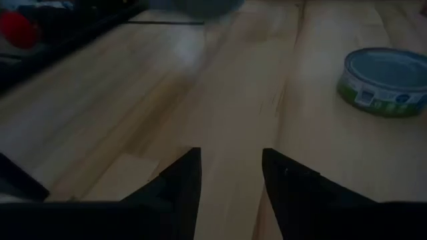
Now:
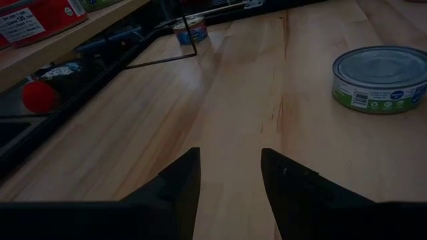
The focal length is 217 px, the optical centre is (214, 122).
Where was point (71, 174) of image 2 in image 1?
[52, 119]
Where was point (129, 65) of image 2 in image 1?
[130, 19]
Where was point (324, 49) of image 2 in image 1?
[335, 44]
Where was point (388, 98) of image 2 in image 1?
[393, 100]
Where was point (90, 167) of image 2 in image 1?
[74, 115]
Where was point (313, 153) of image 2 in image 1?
[309, 140]
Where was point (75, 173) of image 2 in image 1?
[56, 118]
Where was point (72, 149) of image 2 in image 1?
[56, 93]
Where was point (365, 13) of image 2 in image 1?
[381, 18]
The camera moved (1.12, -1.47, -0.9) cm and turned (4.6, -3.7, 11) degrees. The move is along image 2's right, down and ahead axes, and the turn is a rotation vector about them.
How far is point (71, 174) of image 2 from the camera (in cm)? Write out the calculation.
Same point in image 1: (52, 119)
Lens distortion: small
Corrected for the turn = (52, 119) rotated by (-4.6, 3.7, -11) degrees = (76, 165)
Parallax in y = 165 - 174 = -9 px, too small to triangulate
Depth by eye ≈ 27.4 cm
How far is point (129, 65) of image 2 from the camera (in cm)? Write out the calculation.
Same point in image 1: (130, 19)
Lens distortion: small
Corrected for the turn = (130, 19) rotated by (-4.6, 3.7, -11) degrees = (133, 57)
Parallax in y = 57 - 65 = -8 px, too small to triangulate
Depth by eye ≈ 53.9 cm
